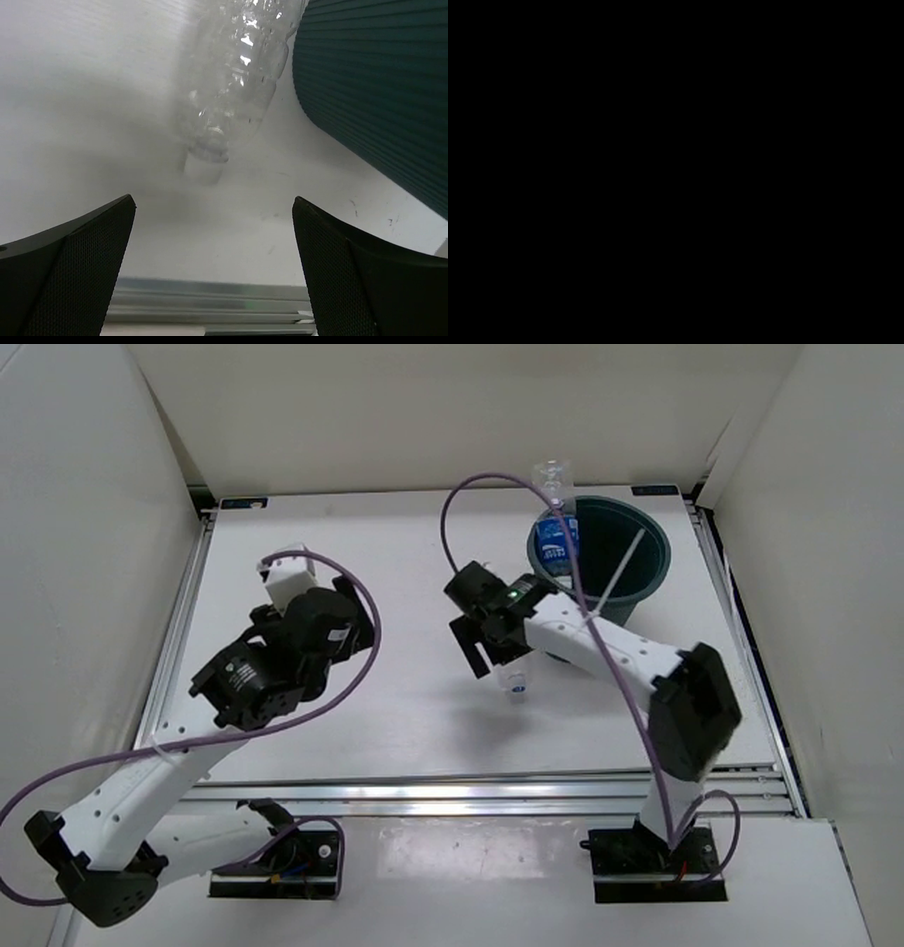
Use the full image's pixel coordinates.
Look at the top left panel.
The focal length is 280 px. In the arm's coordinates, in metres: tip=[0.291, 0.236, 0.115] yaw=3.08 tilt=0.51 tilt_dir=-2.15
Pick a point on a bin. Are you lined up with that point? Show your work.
Bin: at (378, 84)
Spot straight below the gripper: (185, 142)
Offset right in the picture ≈ 0.084 m
Offset up in the picture ≈ 0.061 m
Picture right, in the arm's axes = (cos(yaw), sin(yaw)) = (cos(3.08), sin(3.08)) = (-0.998, 0.062)
Picture up, in the arm's axes = (-sin(yaw), cos(yaw)) = (-0.062, -0.998)
Move = offset right * picture right + offset up * picture up = 0.084 * (-0.998, 0.062) + 0.061 * (-0.062, -0.998) = (-0.088, -0.056) m
New position = tip + move = (0.291, 0.236) + (-0.088, -0.056) = (0.203, 0.180) m
Distance to move = sqrt((-0.088)^2 + (-0.056)^2) = 0.104 m
Lined up (within 0.02 m)? 0.104 >= 0.02, so no
